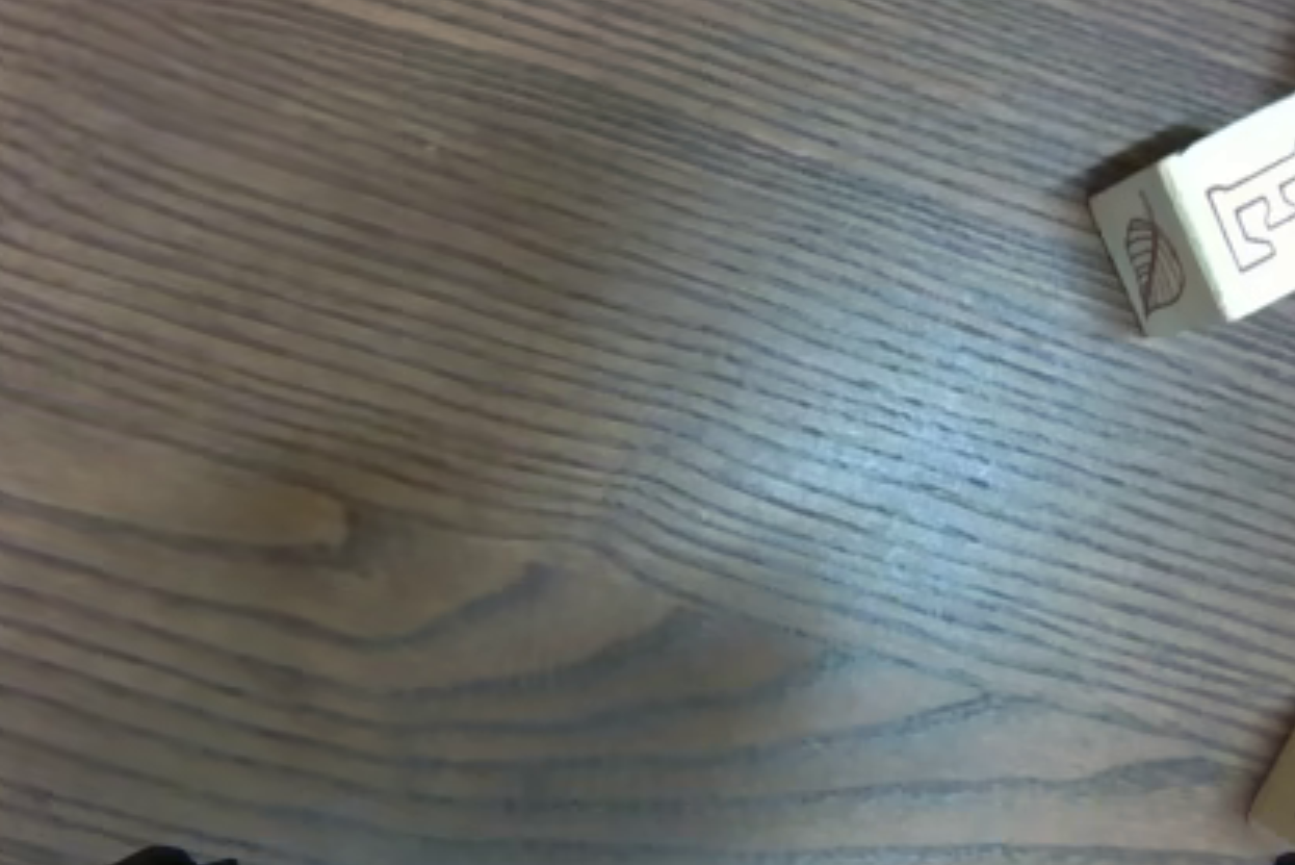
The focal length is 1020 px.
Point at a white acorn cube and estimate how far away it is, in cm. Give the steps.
Position in the image: (1234, 223)
Edges: (1197, 145), (1275, 301)
Size in the image = sqrt((1275 - 1197)**2 + (301 - 145)**2) = 174 px
True size ~ 3.0 cm
Depth = focal length * true size / size in the image = 1020 * 3.0 / 174 = 17.6 cm
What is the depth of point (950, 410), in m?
0.202
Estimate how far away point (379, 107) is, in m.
0.190
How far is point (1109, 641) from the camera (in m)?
0.209
